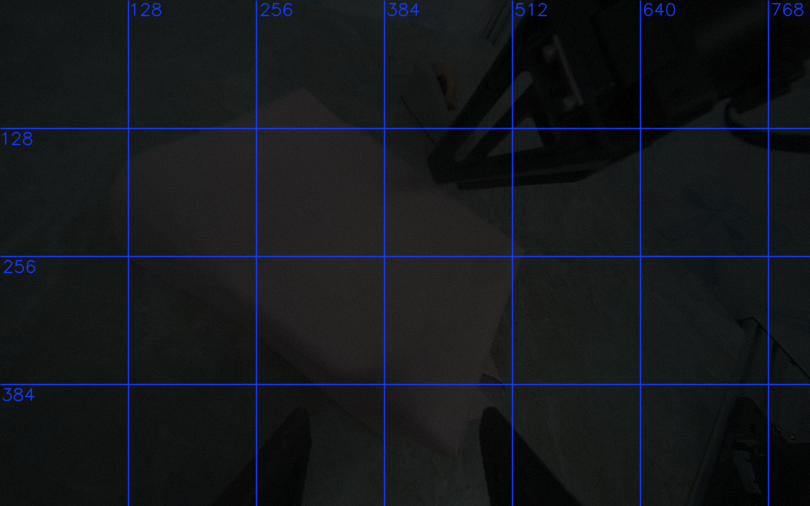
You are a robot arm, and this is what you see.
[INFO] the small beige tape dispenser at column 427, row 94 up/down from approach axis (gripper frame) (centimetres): 10.2 up
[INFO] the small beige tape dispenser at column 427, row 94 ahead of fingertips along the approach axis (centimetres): 35.8
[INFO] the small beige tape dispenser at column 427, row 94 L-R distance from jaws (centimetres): 4.3 to the right
